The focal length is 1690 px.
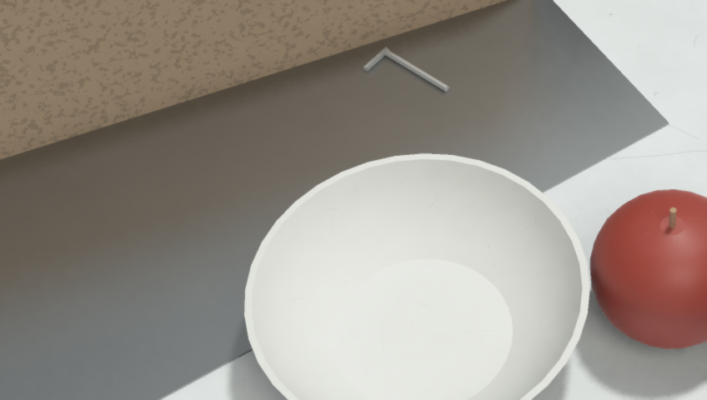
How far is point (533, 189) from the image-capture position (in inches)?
27.87

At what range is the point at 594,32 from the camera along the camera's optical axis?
2.652 feet

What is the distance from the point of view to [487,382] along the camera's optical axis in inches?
27.25

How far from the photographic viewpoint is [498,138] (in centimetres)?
77.4

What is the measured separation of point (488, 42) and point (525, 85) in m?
0.033

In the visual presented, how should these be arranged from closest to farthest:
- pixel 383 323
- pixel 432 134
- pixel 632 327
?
pixel 632 327, pixel 383 323, pixel 432 134

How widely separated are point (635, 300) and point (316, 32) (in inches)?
8.88

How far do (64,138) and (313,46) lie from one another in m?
0.127

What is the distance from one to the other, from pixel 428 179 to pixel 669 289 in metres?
0.124

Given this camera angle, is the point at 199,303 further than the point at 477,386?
Yes

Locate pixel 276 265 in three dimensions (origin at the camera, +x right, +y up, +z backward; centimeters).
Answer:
(-3.2, -2.8, -71.0)

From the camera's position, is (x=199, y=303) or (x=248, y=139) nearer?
(x=199, y=303)

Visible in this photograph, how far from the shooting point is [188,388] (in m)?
0.715

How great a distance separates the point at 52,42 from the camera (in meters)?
0.758

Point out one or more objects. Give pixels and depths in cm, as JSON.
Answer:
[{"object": "bowl", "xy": [418, 286], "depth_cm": 72.6}]

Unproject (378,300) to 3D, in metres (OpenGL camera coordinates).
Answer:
(0.011, -0.043, -0.724)

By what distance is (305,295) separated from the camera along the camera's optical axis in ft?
2.353

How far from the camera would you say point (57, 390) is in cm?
72.1
